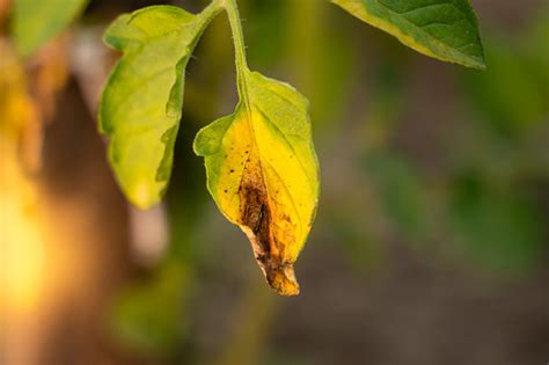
What's the camera's distance to the green leaflet seen at column 264, row 174?
Answer:
Around 35.6 cm
the depth at pixel column 53, row 1?
Answer:
Around 43.7 cm
From the green leaflet seen at column 264, row 174, how far is pixel column 53, row 1?
Answer:
Around 11.1 cm
Using depth, how far is pixel column 256, row 125 from pixel column 275, row 182?
Answer:
Around 1.3 cm
please estimate depth for pixel column 256, row 125
Answer:
Around 35.4 cm
